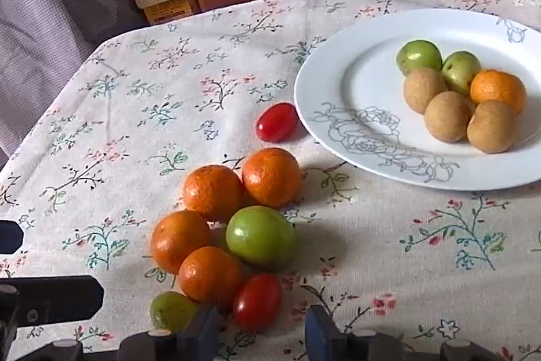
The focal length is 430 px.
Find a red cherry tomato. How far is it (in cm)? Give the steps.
Location: (256, 303)
Edge pixels: (243, 330), (271, 273)
Apparent size = √((271 - 243)² + (330 - 273)²) = 64 px
Actual size ≈ 2.8 cm
Depth = focal length · actual size / apparent size = 430 · 2.8 / 64 = 18.8 cm
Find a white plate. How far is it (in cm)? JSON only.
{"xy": [350, 82], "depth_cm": 28.7}
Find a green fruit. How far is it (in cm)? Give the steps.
Location: (259, 237)
Edge pixels: (231, 219), (293, 255)
Apparent size = √((293 - 231)² + (255 - 219)²) = 72 px
Actual size ≈ 3.4 cm
Depth = focal length · actual size / apparent size = 430 · 3.4 / 72 = 20.3 cm
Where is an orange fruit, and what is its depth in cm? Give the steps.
Location: (272, 177)
Edge pixels: (259, 150), (285, 204)
Apparent size = √((285 - 259)² + (204 - 150)²) = 60 px
Actual size ≈ 3.2 cm
Depth = focal length · actual size / apparent size = 430 · 3.2 / 60 = 22.9 cm
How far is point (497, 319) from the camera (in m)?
0.159
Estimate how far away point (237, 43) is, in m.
0.379
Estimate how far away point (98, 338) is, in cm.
20.5
